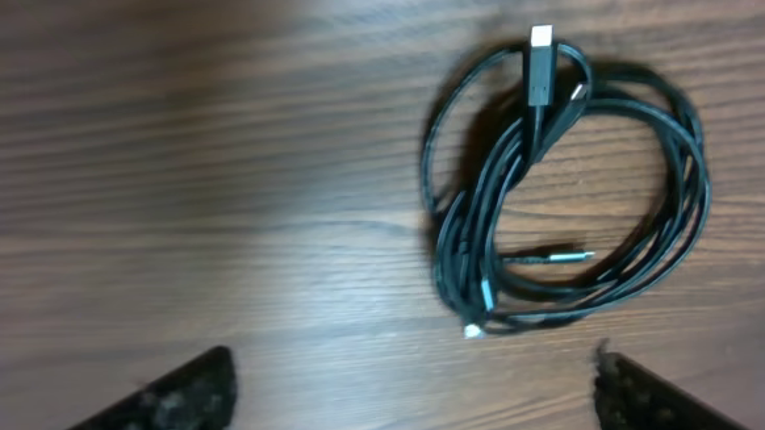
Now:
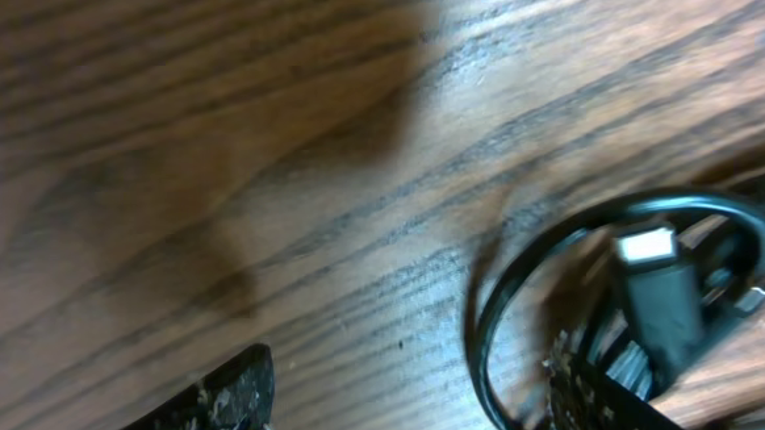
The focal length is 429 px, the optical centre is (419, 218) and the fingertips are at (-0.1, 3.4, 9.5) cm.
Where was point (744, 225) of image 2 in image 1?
[580, 65]
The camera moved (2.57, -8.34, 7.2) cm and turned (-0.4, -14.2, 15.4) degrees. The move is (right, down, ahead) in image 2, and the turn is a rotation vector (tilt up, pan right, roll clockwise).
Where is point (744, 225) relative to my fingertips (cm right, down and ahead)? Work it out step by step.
In image 1: (580, 65)
Lens distortion: small
With the camera's turn undone = (580, 65) rotated by (0.4, 14.2, -15.4) degrees = (660, -15)
Shift in y = -15 - 225 = -240 px
Pixels from centre = -15 - 218 = -233 px
Depth = (focal length * move down - pixels from centre * move ahead) / shift = (429 * (-8.34) - (-233) * 7.2) / (-240) = (-3577.86 - (-1677.6)) / (-240) = -1900.26 / (-240) = 7.9 cm
Right of the camera = (x - centre x) * depth / focal length = (744 - 419) * 7.9 / 429 = 6.0 cm
Down from the camera = (y - centre y) * depth / focal length = (225 - 218) * 7.9 / 429 = 0.1 cm
Offset = (right, down, depth) - fingertips = (6.0, 0.1, 7.9) - (-0.1, 3.4, 9.5) = (6.1, -3.3, -1.6) cm
Would closing now pinch that exact spot? no
